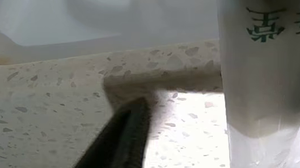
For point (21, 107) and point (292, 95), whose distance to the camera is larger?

Point (21, 107)

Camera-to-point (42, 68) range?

152 mm

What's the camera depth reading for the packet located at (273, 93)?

99 mm

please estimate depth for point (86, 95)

145 mm

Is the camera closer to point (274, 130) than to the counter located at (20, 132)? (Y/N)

Y

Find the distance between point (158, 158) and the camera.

175 mm

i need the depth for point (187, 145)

162 mm

